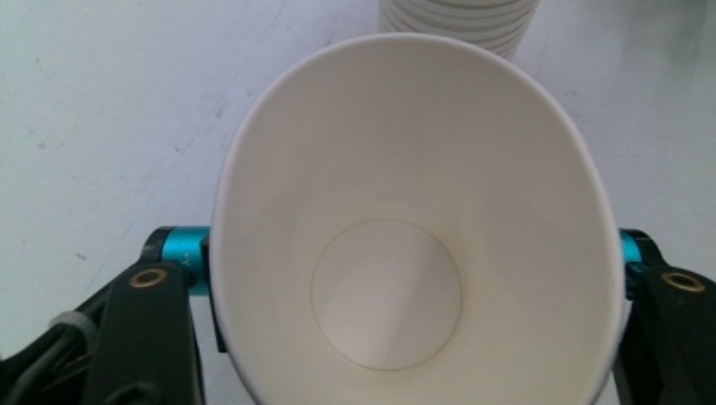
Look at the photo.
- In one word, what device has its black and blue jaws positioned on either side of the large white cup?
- Gripper
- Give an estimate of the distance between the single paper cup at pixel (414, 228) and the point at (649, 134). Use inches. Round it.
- About 6 inches
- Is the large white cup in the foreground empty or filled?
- Empty
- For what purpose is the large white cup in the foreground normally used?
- It is normally used for holding a beverage to drink.
